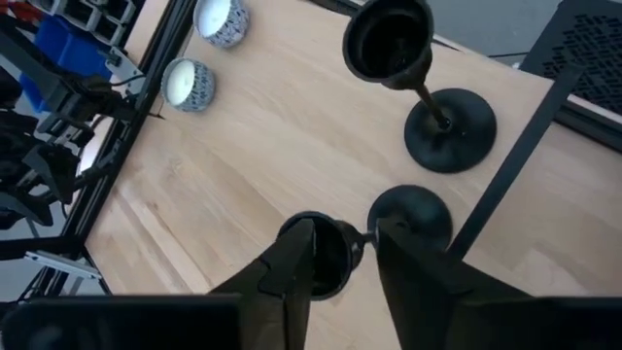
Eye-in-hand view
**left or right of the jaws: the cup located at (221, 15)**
Left

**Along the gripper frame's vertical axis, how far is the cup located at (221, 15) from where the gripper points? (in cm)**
Up 10.2 centimeters

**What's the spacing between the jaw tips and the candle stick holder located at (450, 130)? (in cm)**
16.2 centimeters

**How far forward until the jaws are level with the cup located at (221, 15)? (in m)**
0.291 meters

